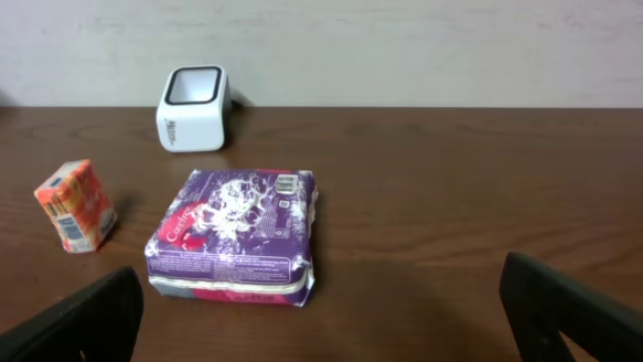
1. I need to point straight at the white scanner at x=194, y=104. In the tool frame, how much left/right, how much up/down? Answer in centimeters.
Left: 15.5 centimeters and down: 5.3 centimeters.
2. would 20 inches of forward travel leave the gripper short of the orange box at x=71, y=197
Nope.
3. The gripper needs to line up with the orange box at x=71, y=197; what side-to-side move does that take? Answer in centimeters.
Left: 20.9 centimeters.
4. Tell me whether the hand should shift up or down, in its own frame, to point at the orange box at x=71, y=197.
Down.
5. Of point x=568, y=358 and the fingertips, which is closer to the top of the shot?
The fingertips.
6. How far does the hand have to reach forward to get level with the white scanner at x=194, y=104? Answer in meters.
0.381 meters.
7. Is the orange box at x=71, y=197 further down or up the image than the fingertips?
Up.
